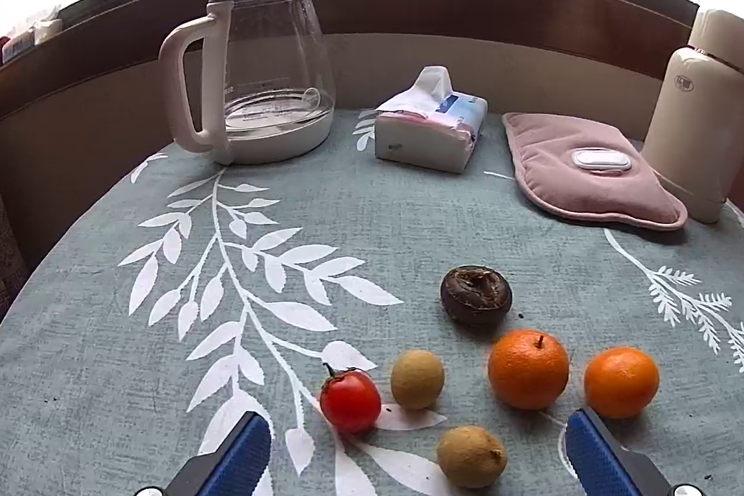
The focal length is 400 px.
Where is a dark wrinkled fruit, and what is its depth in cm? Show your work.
Pixel: (476, 295)
Edges: (441, 282), (509, 310)
Apparent span = √((509 − 441)² + (310 − 282)²) = 74 px
True span ≈ 4.1 cm
Depth = focal length × true span ÷ apparent span = 400 × 4.1 ÷ 74 = 22.2 cm
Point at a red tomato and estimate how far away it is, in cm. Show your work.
Pixel: (351, 401)
Edges: (345, 435), (356, 368)
Apparent span = √((356 − 345)² + (435 − 368)²) = 68 px
True span ≈ 3.0 cm
Depth = focal length × true span ÷ apparent span = 400 × 3.0 ÷ 68 = 17.6 cm
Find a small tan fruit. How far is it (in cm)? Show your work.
Pixel: (417, 378)
Edges: (417, 349), (417, 411)
Apparent span = 411 − 349 = 62 px
True span ≈ 3.0 cm
Depth = focal length × true span ÷ apparent span = 400 × 3.0 ÷ 62 = 19.4 cm
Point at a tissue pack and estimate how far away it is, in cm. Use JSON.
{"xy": [432, 131], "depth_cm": 34.7}
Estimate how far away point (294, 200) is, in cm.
30.8
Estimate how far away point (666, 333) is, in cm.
23.3
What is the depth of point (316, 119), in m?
0.381
